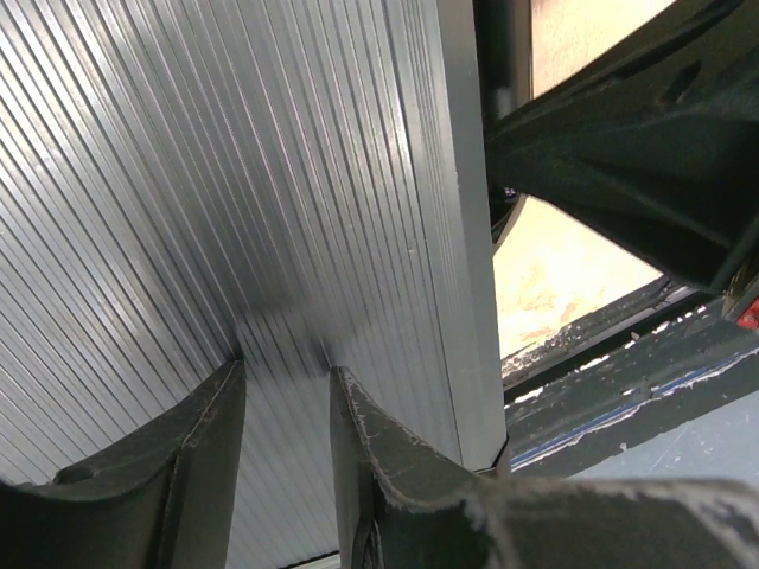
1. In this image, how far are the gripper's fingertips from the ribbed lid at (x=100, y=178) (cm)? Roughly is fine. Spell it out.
seven centimetres
